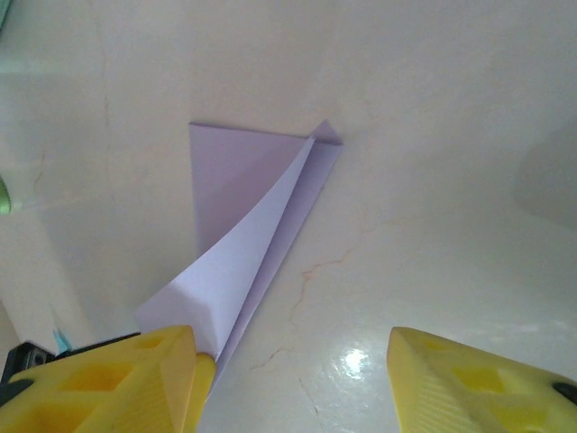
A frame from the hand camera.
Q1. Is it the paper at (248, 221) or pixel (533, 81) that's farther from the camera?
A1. paper at (248, 221)

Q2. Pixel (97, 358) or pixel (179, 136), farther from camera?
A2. pixel (179, 136)

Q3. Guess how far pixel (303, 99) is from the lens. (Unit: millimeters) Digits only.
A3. 132

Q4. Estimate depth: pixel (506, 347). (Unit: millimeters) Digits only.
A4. 112

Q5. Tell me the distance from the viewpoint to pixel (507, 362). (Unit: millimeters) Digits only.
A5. 71

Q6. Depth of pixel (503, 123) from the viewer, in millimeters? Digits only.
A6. 95

